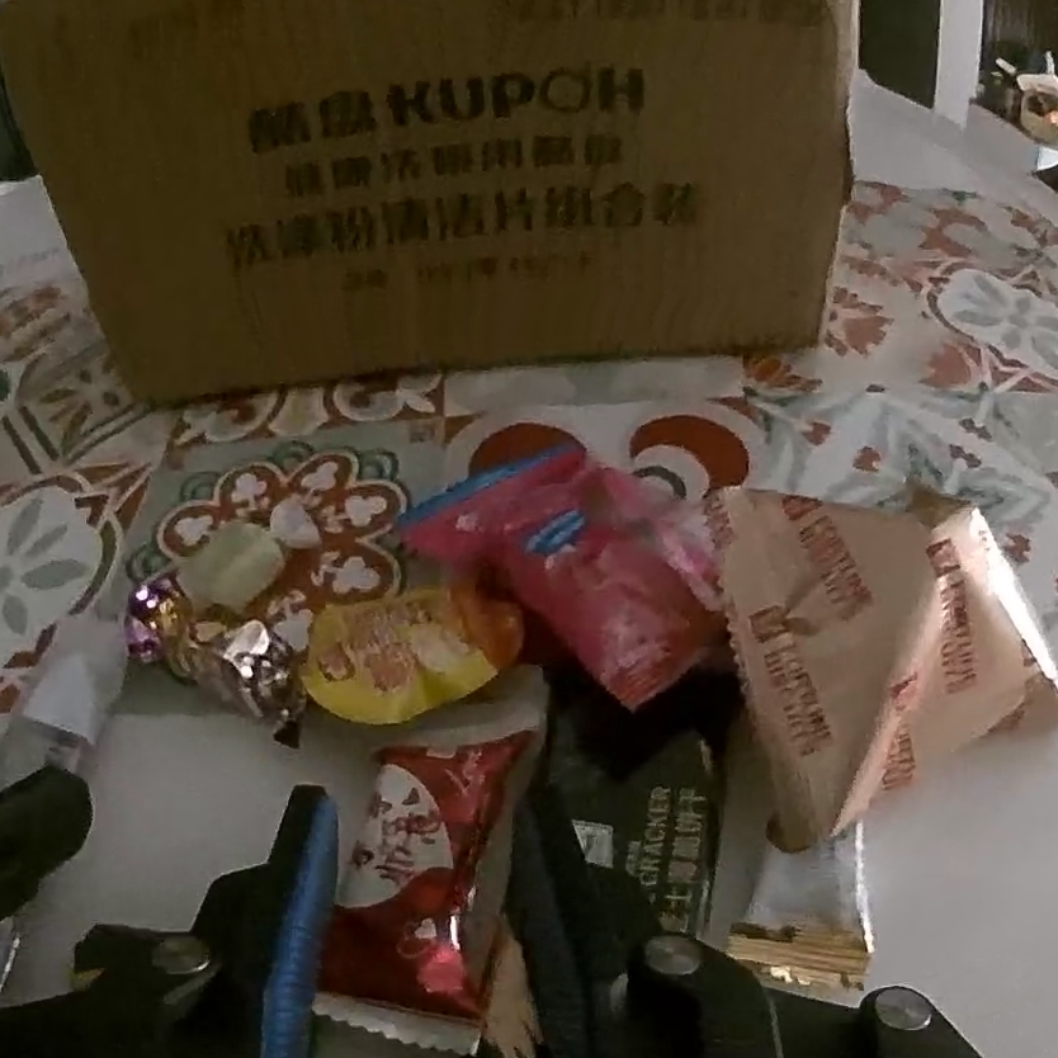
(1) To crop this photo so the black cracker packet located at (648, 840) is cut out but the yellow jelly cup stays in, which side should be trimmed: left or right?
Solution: right
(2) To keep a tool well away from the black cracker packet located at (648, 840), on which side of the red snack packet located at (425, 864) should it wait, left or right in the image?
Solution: left
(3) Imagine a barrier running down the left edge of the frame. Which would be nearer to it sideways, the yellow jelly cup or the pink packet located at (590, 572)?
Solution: the yellow jelly cup
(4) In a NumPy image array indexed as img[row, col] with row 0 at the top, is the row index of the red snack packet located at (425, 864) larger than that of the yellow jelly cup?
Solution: yes
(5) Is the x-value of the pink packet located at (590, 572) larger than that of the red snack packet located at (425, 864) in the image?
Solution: yes
